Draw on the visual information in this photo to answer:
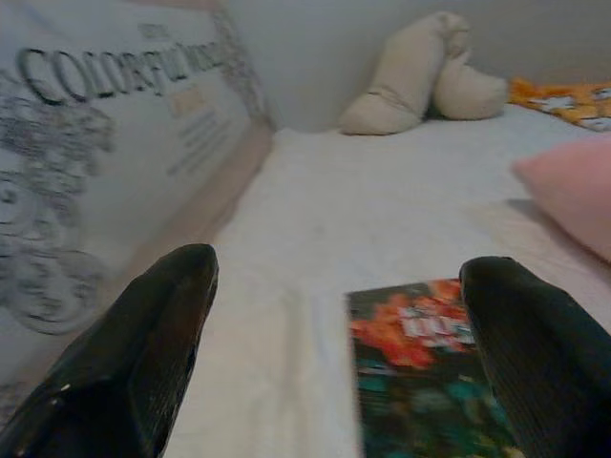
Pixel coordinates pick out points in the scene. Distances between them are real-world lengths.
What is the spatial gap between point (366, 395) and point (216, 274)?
253mm

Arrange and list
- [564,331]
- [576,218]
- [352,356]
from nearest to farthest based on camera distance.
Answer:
1. [564,331]
2. [352,356]
3. [576,218]

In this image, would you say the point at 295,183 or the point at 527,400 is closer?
the point at 527,400

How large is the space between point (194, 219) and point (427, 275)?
398 mm

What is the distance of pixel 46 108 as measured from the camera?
0.407 m

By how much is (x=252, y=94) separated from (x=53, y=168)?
0.857 meters

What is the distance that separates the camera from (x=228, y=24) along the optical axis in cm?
115.6

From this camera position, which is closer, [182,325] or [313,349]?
[182,325]

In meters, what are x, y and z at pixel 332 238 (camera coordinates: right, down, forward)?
(0.038, 0.012, 0.593)

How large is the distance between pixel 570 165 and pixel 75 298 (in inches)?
22.44

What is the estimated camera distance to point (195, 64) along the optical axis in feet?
2.712

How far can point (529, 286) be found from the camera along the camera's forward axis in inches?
3.09

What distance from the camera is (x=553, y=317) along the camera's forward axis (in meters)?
0.069

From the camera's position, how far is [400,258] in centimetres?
51.2

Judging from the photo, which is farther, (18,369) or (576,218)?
(576,218)

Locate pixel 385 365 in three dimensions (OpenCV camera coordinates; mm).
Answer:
(67, 119, 338)

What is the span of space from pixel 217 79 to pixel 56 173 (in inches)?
24.05

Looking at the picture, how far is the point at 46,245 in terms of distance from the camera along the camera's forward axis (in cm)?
36.5

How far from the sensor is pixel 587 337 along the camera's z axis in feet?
0.209

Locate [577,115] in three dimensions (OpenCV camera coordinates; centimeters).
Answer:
(66.5, -28.3, 94.9)

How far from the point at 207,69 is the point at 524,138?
0.743 meters

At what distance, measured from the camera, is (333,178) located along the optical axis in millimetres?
832

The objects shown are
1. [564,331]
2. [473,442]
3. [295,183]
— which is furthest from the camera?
[295,183]
